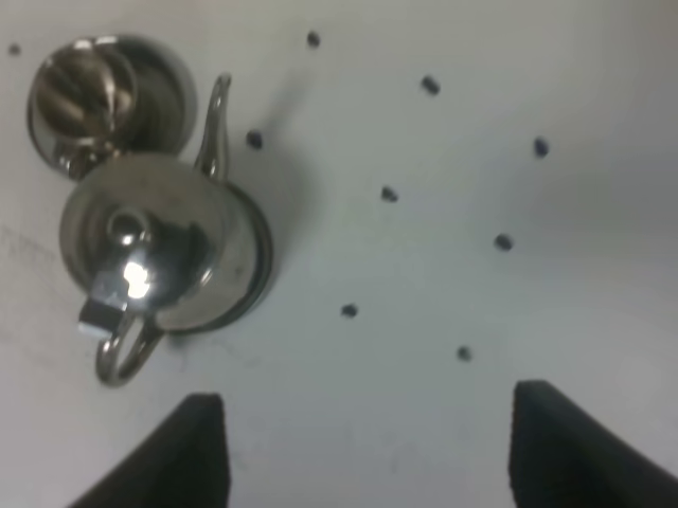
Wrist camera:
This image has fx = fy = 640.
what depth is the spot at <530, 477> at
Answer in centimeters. 11.1
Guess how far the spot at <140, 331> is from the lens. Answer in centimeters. 34.2
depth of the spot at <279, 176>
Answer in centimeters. 37.6
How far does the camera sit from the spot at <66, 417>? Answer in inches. 14.2
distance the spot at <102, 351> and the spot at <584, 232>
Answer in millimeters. 268
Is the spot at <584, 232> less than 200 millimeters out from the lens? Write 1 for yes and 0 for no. 0
